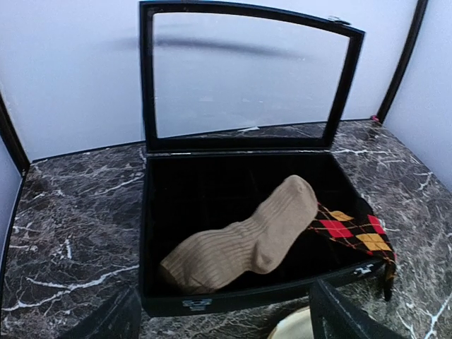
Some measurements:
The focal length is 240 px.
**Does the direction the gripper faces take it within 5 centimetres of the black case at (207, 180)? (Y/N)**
N

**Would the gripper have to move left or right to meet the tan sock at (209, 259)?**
left

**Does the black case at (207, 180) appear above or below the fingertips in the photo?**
above

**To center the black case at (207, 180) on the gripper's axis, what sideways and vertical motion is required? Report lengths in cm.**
left by 2.3, down by 9.9

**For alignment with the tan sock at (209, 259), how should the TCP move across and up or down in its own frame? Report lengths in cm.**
left by 1.5, down by 13.3

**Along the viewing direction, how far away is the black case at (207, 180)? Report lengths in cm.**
41.5

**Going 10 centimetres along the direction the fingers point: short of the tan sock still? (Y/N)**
Y

